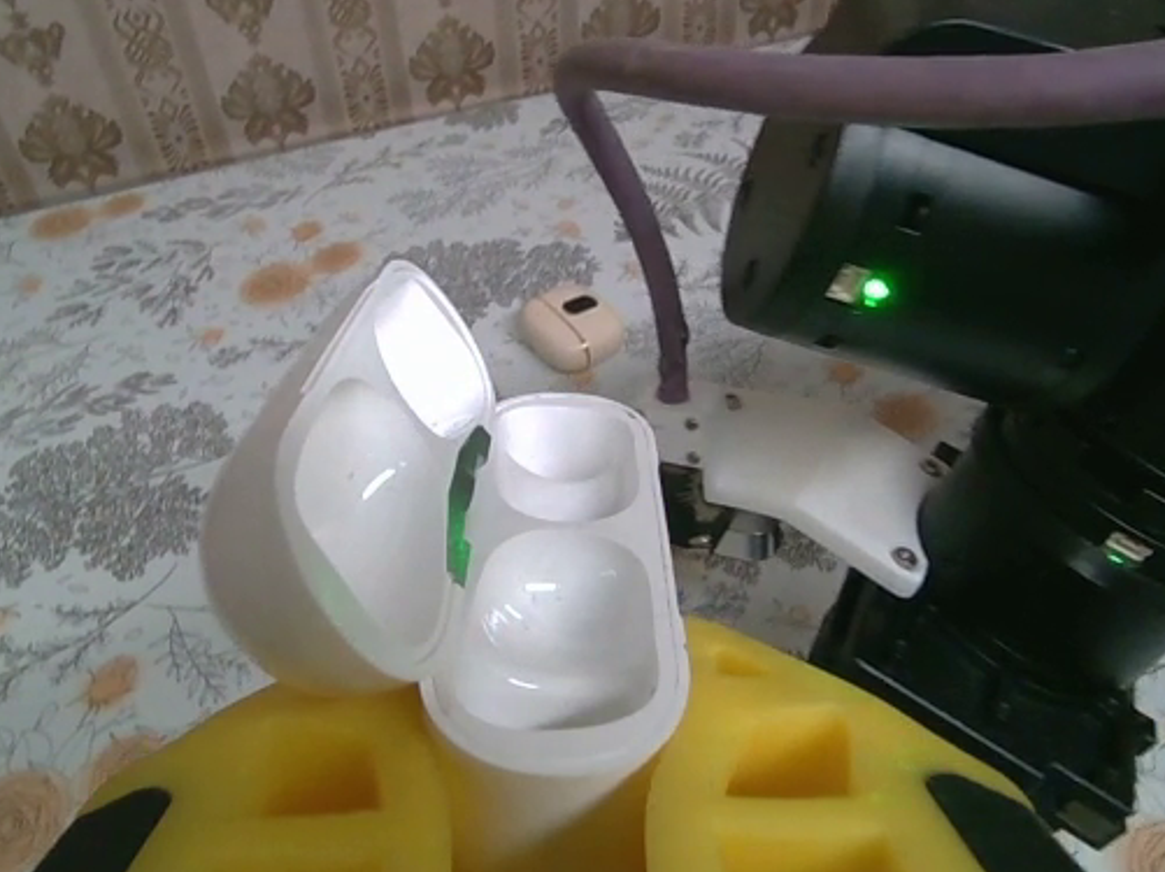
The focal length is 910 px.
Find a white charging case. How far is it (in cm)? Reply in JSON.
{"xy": [545, 647], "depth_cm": 7.6}
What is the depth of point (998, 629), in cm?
19.5
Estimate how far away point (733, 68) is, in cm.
10.8
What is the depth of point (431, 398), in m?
0.096
